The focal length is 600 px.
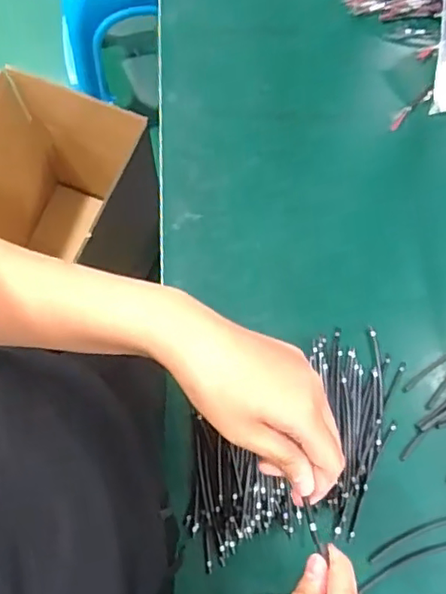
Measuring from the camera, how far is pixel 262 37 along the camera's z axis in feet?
2.771

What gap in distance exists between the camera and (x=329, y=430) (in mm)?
361

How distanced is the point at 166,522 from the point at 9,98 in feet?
3.695

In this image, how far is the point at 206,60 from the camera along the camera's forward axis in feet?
2.690

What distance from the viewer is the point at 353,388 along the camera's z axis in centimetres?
66.5

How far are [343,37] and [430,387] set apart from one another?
1.610 feet

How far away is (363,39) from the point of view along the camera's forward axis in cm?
84.3

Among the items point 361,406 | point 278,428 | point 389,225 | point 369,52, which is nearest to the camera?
point 278,428

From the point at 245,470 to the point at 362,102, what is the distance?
1.610 feet

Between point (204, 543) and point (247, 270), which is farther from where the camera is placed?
point (247, 270)

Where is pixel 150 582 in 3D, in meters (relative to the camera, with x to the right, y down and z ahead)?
(-0.049, 0.194, 0.394)

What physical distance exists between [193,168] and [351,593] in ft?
1.792

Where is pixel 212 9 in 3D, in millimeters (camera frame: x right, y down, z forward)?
(-14, -392, 857)

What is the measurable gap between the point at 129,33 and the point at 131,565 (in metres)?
1.620

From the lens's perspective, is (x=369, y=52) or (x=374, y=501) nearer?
(x=374, y=501)

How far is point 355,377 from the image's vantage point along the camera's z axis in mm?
669

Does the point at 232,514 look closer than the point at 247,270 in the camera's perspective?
Yes

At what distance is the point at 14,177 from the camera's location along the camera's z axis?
1466 mm

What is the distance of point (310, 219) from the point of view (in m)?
0.732

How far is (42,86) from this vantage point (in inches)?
47.63

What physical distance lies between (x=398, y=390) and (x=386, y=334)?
2.59 inches

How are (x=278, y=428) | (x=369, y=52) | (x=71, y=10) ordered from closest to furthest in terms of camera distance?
(x=278, y=428)
(x=369, y=52)
(x=71, y=10)

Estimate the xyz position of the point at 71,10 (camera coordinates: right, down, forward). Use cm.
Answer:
(-31.1, -58.5, 128.3)
